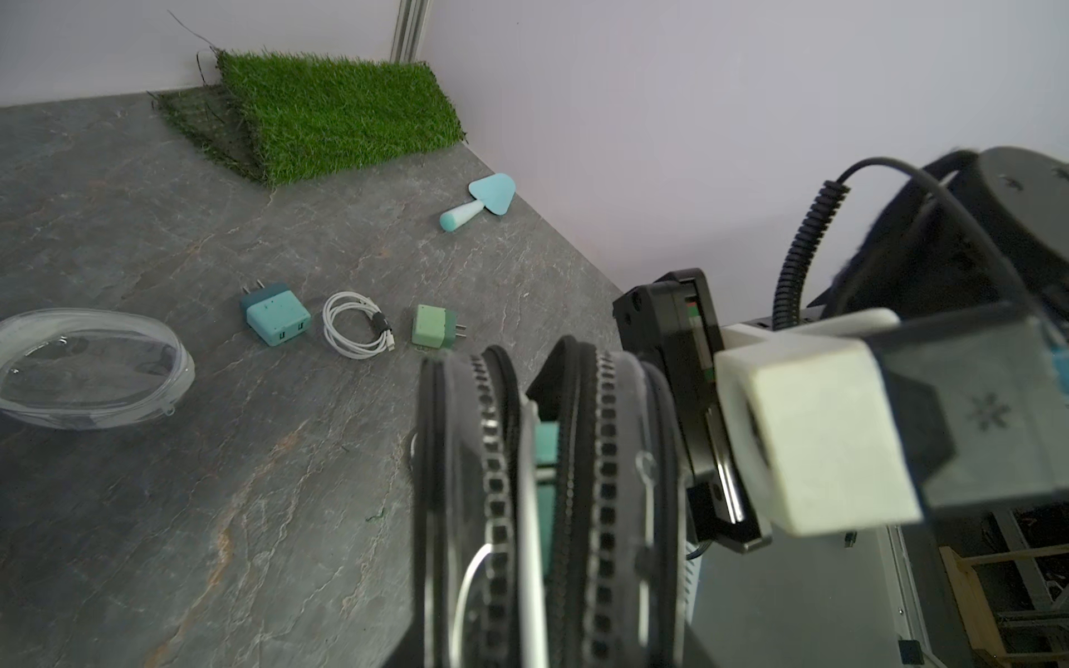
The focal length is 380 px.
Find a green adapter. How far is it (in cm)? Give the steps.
Position in the image: (436, 325)
Edges: (413, 323), (459, 332)
Apparent size = √((459 - 413)² + (332 - 323)²) = 47 px
True size ≈ 5.3 cm
Distance from the camera = focal length × true size / apparent size = 380 × 5.3 / 47 = 42.9 cm
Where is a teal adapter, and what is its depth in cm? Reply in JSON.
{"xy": [276, 314], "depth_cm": 35.3}
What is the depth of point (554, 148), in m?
0.684
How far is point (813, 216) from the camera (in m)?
0.137
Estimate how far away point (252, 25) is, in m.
0.496
